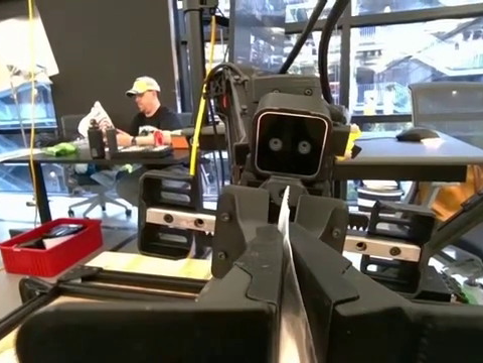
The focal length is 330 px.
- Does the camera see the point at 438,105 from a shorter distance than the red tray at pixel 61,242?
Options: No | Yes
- Yes
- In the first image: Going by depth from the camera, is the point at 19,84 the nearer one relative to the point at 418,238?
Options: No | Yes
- No
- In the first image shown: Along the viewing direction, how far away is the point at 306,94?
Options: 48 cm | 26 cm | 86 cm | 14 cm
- 26 cm
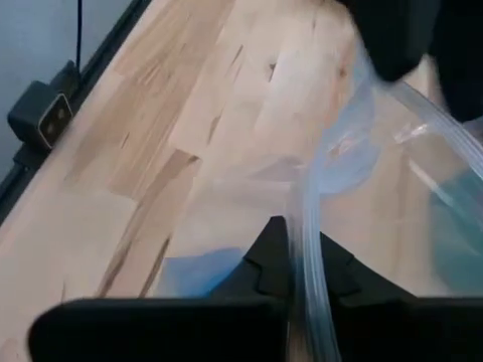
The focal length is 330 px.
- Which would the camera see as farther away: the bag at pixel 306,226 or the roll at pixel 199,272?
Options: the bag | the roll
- the roll
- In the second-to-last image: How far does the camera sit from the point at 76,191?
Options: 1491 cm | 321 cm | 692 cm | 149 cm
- 321 cm
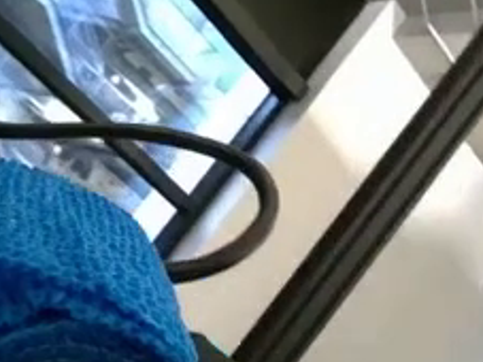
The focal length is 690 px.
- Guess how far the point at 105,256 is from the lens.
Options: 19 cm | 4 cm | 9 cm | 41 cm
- 9 cm
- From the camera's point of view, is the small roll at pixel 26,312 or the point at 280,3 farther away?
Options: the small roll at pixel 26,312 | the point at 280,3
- the point at 280,3
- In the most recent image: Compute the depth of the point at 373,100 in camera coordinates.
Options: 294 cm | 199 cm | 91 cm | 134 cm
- 294 cm
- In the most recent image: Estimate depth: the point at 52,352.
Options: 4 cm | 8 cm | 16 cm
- 8 cm
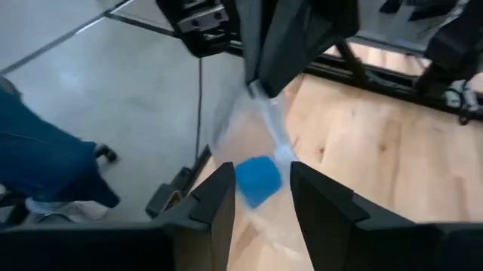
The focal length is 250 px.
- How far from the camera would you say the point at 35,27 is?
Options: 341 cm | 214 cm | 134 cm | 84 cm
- 214 cm
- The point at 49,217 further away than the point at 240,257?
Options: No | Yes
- Yes
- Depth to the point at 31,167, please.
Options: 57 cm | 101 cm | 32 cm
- 57 cm
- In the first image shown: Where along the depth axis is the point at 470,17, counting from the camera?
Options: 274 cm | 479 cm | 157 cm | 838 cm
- 274 cm
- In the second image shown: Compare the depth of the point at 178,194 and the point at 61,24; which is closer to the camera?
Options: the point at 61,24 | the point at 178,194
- the point at 178,194
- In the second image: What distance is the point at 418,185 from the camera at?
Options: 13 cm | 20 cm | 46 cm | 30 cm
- 46 cm
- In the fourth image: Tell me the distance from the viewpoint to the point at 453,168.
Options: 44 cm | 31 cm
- 44 cm
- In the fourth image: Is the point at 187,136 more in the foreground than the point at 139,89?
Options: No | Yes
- Yes
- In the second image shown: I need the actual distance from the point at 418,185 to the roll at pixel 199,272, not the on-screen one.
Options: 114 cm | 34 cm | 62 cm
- 34 cm
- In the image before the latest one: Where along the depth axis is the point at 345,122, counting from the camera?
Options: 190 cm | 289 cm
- 289 cm
